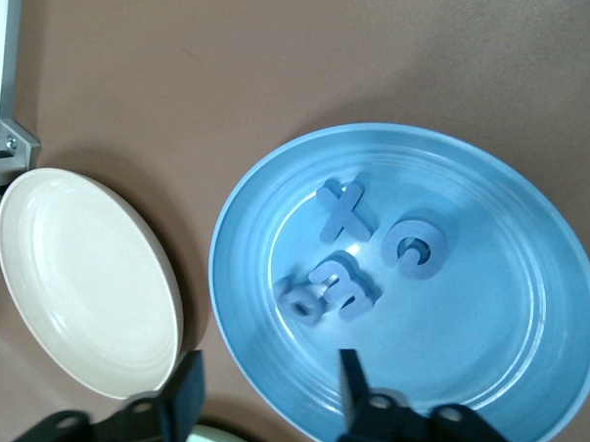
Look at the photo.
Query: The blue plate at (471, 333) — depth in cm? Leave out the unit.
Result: 19.8
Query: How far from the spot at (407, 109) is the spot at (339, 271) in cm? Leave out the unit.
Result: 9.2
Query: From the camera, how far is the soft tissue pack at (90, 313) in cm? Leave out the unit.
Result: Soft tissue pack not found.
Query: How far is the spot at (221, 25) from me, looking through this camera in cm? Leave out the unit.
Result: 21.5
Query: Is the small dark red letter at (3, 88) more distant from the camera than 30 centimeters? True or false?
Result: No small dark red letter in view.
